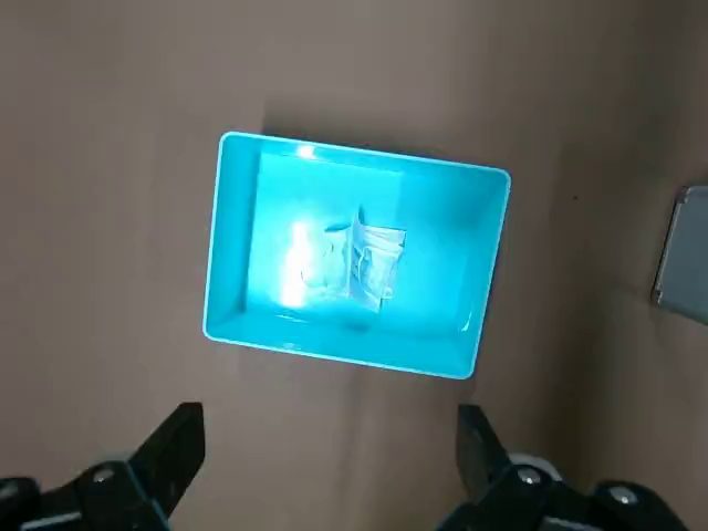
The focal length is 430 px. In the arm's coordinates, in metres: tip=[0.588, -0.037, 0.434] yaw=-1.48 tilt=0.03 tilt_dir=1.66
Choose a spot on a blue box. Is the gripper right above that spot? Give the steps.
Blue box: at (344, 349)
Going straight down, the gripper lands at: (366, 269)
Offset right in the image: about -0.024 m
Offset up in the image: about -0.091 m
Image right, in the arm's axes = (cos(yaw), sin(yaw)) = (cos(-1.48), sin(-1.48)) = (0.091, -0.996)
Image up, in the arm's axes = (-sin(yaw), cos(yaw)) = (0.996, 0.091)
Move = offset right * image right + offset up * image up = -0.024 * (0.091, -0.996) + (-0.091) * (0.996, 0.091) = (-0.093, 0.016) m
Target = tip + move = (0.588, -0.037) + (-0.093, 0.016) = (0.495, -0.021) m
Length of the move = sqrt((-0.093)^2 + 0.016^2) = 0.094 m
Lined up (within 0.02 m)? 0.094 >= 0.02, so no
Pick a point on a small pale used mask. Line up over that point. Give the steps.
Small pale used mask: at (358, 260)
Going straight down, the gripper lands at: (366, 269)
Offset right in the image: about -0.010 m
Offset up in the image: about 0.012 m
Image right, in the arm's axes = (cos(yaw), sin(yaw)) = (cos(-1.48), sin(-1.48)) = (0.091, -0.996)
Image up, in the arm's axes = (-sin(yaw), cos(yaw)) = (0.996, 0.091)
Move = offset right * image right + offset up * image up = -0.010 * (0.091, -0.996) + 0.012 * (0.996, 0.091) = (0.011, 0.011) m
Target = tip + move = (0.588, -0.037) + (0.011, 0.011) = (0.599, -0.026) m
Length of the move = sqrt(0.011^2 + 0.011^2) = 0.016 m
Lined up to begin with (within 0.02 m)? 0.016 < 0.02, so yes
